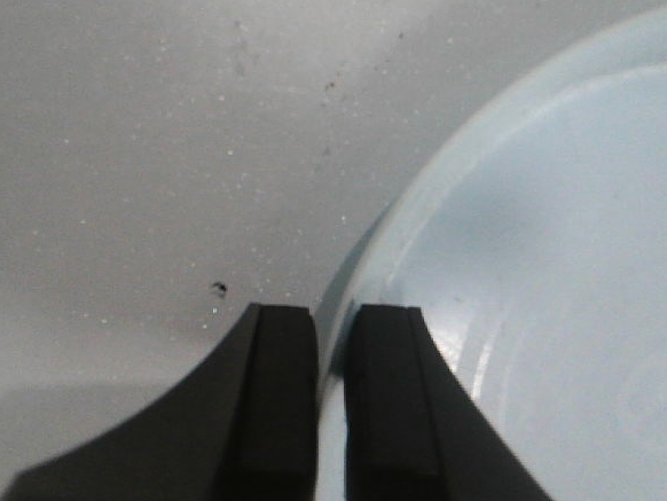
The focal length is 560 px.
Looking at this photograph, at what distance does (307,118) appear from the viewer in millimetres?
116

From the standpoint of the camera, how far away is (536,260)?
13.2 centimetres

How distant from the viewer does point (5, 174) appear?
4.41 inches

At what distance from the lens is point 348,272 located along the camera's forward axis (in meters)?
0.125

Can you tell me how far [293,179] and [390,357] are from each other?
44mm

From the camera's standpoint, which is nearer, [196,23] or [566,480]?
[196,23]

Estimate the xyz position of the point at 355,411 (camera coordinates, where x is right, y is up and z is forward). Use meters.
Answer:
(0.003, -0.024, 0.087)

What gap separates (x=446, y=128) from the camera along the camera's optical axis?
0.393ft

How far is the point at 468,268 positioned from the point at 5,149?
3.96 inches

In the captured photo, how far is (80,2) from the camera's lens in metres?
0.106

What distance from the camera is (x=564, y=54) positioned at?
0.119 meters

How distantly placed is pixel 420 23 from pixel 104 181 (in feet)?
0.236

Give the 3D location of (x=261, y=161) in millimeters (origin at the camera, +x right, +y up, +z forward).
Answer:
(-15, 19, 117)

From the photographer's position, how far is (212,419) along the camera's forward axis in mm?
75

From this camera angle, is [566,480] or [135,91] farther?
[566,480]

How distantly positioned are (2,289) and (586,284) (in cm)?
12.9

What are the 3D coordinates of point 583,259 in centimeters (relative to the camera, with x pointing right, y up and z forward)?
(5.9, -0.2, 13.3)

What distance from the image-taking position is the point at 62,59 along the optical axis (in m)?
0.108

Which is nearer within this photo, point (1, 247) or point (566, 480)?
point (1, 247)

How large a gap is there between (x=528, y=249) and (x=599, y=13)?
0.053 meters

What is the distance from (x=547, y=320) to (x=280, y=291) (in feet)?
0.210
